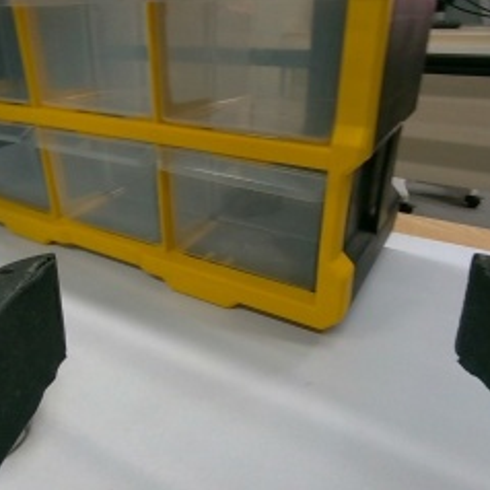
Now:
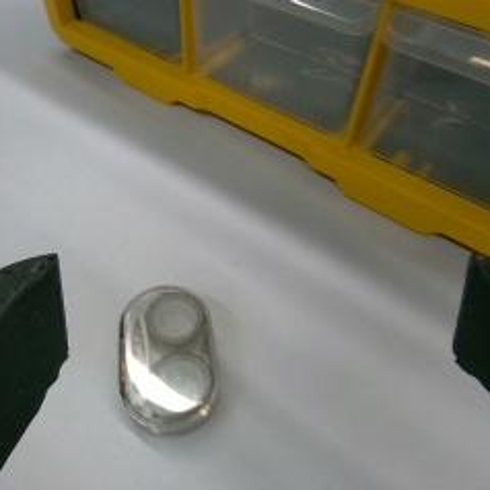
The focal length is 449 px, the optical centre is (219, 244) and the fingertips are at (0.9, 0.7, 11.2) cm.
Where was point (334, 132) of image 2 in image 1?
[158, 243]
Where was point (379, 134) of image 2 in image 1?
[195, 242]
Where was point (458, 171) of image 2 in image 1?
[250, 259]
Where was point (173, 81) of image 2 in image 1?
[45, 224]
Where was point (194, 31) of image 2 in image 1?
[57, 185]
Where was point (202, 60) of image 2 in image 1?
[69, 209]
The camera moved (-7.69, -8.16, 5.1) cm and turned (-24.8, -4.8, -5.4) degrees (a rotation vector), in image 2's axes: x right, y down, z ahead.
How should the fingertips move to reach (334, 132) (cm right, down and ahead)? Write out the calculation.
Same point in image 1: (158, 243)
Lens distortion: small
Corrected for the turn = (158, 243) rotated by (24.8, 4.8, 5.4) degrees = (202, 32)
Parallax in x = 202 - 334 = -132 px
Pixels from centre = 202 - 219 = -17 px
Depth = (focal length · move right - pixels from centre · move ahead) / parallax = (449 · (-7.69) - (-17) · 5.1) / (-132) = (-3452.81 - (-86.7)) / (-132) = -3366.11 / (-132) = 25.5 cm
Right of the camera = (x - centre x) · depth / focal length = (334 - 219) · 25.5 / 449 = 6.5 cm
Down from the camera = (y - centre y) · depth / focal length = (132 - 244) · 25.5 / 449 = -6.4 cm
Offset = (right, down, depth) - fingertips = (6.5, -6.4, 25.5) - (0.9, 0.7, 11.2) = (5.6, -7.1, 14.3) cm
Between the fingers? no
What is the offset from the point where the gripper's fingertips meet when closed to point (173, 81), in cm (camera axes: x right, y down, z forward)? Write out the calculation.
Same point in image 1: (45, 224)
Lens distortion: small
Corrected for the turn = (45, 224) rotated by (24.8, 4.8, 5.4) degrees = (81, -1)
Parallax in x = 81 - 173 = -92 px
Pixels from centre = 81 - 219 = -138 px
Depth = (focal length · move right - pixels from centre · move ahead) / parallax = (449 · (-7.69) - (-138) · 5.1) / (-92) = (-3452.81 - (-703.8)) / (-92) = -2749.01 / (-92) = 29.9 cm
Right of the camera = (x - centre x) · depth / focal length = (173 - 219) · 29.9 / 449 = -3.1 cm
Down from the camera = (y - centre y) · depth / focal length = (81 - 244) · 29.9 / 449 = -10.9 cm
Offset = (right, down, depth) - fingertips = (-3.1, -10.9, 29.9) - (0.9, 0.7, 11.2) = (-4.0, -11.6, 18.7) cm
Between the fingers? no
